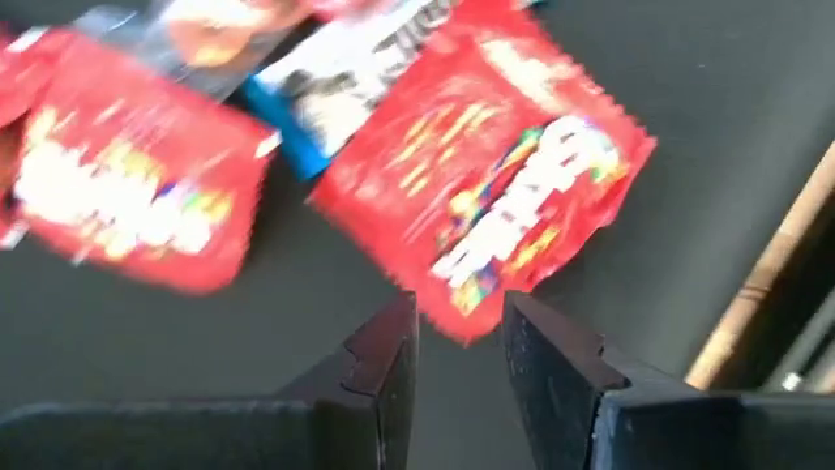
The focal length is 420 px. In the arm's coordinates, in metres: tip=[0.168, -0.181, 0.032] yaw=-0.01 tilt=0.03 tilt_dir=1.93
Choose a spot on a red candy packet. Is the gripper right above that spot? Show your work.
Red candy packet: at (476, 182)
Where the gripper would land: (460, 271)
Error right in the picture ≈ 0.004 m
Error up in the picture ≈ 0.028 m
Picture right, in the arm's axes = (cos(yaw), sin(yaw)) = (cos(-0.01), sin(-0.01)) = (1.000, -0.010)
Picture up, in the arm's axes = (-sin(yaw), cos(yaw)) = (0.010, 1.000)
Move = error right × picture right + error up × picture up = 0.004 × (1.000, -0.010) + 0.028 × (0.010, 1.000) = (0.004, 0.028) m
Goal = tip + move = (0.168, -0.181) + (0.004, 0.028) = (0.172, -0.153) m
Distance to move = √(0.004² + 0.028²) = 0.028 m
Lined up (within 0.02 m)? 0.028 ≥ 0.02, so no
